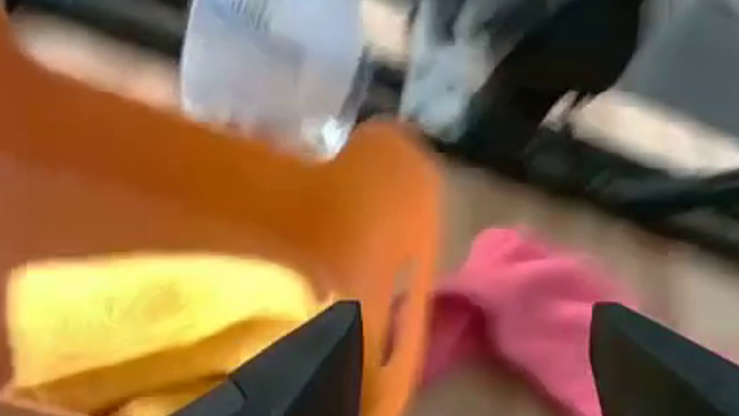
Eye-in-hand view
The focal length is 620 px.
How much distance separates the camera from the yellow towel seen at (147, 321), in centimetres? Roughly 25.7 centimetres
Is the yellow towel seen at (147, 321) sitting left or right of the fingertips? Left
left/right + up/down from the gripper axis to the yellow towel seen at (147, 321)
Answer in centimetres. Left 12.8 centimetres; down 7.0 centimetres
